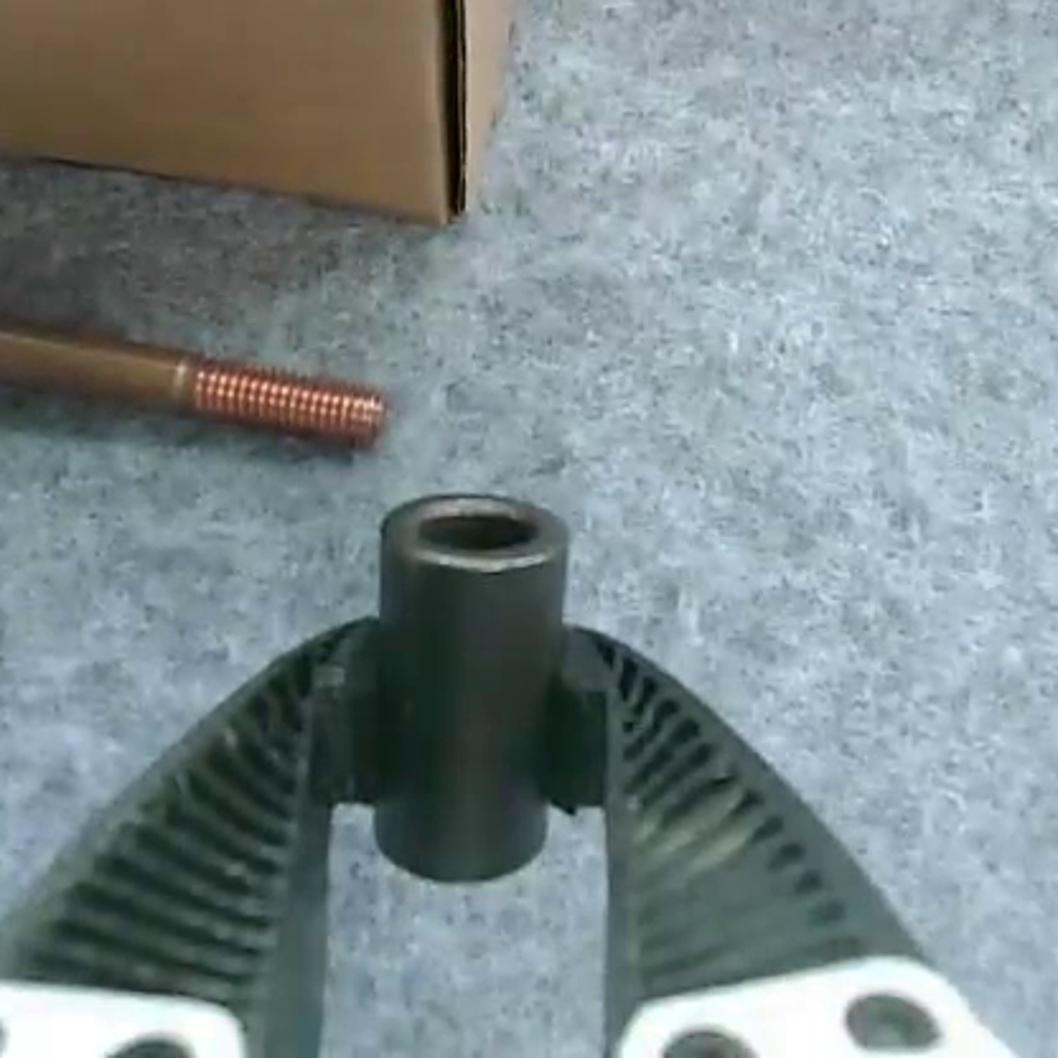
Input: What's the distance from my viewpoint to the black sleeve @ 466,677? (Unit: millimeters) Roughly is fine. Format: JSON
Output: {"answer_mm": 110}
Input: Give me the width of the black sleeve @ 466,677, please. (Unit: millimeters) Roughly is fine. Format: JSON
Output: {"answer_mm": 17}
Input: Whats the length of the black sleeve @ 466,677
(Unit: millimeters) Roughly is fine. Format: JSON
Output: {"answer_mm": 38}
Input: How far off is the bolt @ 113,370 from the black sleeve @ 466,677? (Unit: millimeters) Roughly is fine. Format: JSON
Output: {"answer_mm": 82}
